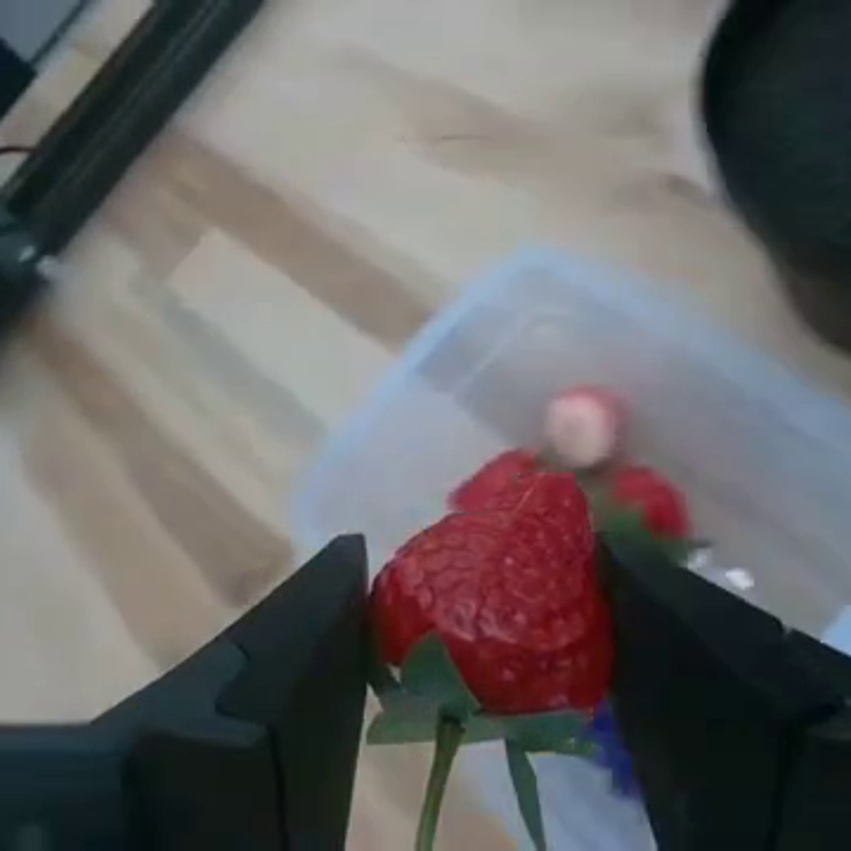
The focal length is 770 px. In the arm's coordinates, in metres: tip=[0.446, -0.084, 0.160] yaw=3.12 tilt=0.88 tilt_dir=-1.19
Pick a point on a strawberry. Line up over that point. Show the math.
Strawberry: pixel (492, 589)
Where the gripper would land: (480, 560)
Error right in the image: about 0.006 m
Error up in the image: about -0.008 m
Image right, in the arm's axes = (cos(yaw), sin(yaw)) = (cos(3.12), sin(3.12)) = (-1.000, 0.022)
Image up, in the arm's axes = (-sin(yaw), cos(yaw)) = (-0.022, -1.000)
Move = error right * image right + error up * image up = 0.006 * (-1.000, 0.022) + (-0.008) * (-0.022, -1.000) = (-0.006, 0.008) m
Goal = tip + move = (0.446, -0.084) + (-0.006, 0.008) = (0.440, -0.076) m
Distance to move = sqrt((-0.006)^2 + 0.008^2) = 0.010 m
Lined up before moving (within 0.02 m)? 0.010 < 0.02, so yes
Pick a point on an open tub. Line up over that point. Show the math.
Open tub: pixel (807, 525)
Where the gripper would land: (480, 560)
Error right in the image: about 0.052 m
Error up in the image: about 0.048 m
Image right, in the arm's axes = (cos(yaw), sin(yaw)) = (cos(3.12), sin(3.12)) = (-1.000, 0.022)
Image up, in the arm's axes = (-sin(yaw), cos(yaw)) = (-0.022, -1.000)
Move = error right * image right + error up * image up = 0.052 * (-1.000, 0.022) + 0.048 * (-0.022, -1.000) = (-0.053, -0.047) m
Goal = tip + move = (0.446, -0.084) + (-0.053, -0.047) = (0.393, -0.131) m
Distance to move = sqrt((-0.053)^2 + (-0.047)^2) = 0.071 m
Lined up before moving (within 0.02 m)? 0.071 >= 0.02, so no
